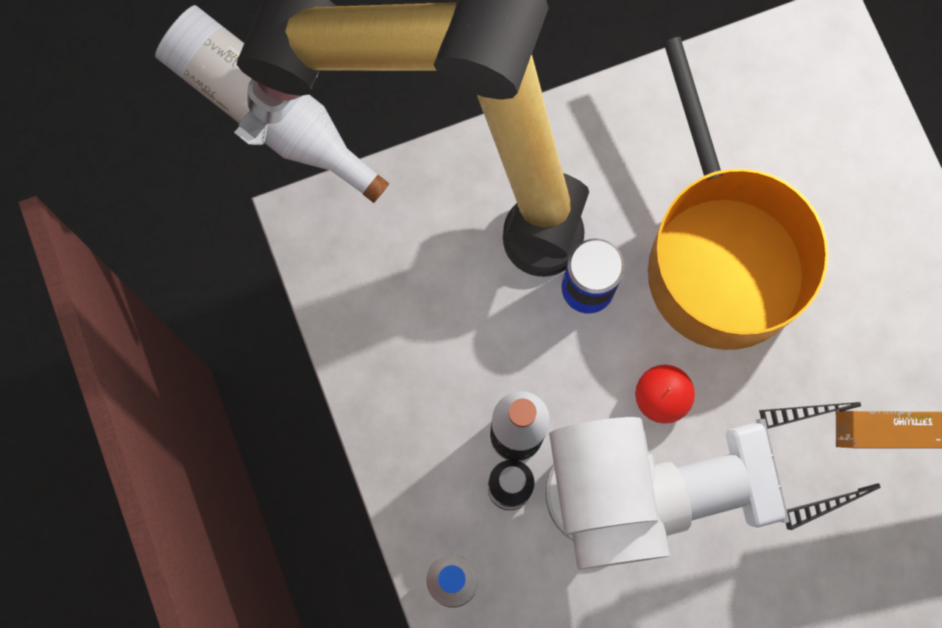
the can at pixel <592, 275> distance to camera: 5.6 ft
the bottle at pixel <452, 580> z-depth: 5.3 ft
depth to point <544, 81>: 9.2 ft
straight-line distance the bottle at pixel <452, 580> to the can at pixel <592, 275>: 1.3 ft
point <204, 6>/point <210, 93> closer to camera: point <210, 93>
the pot at pixel <732, 244> camera depth: 6.0 ft
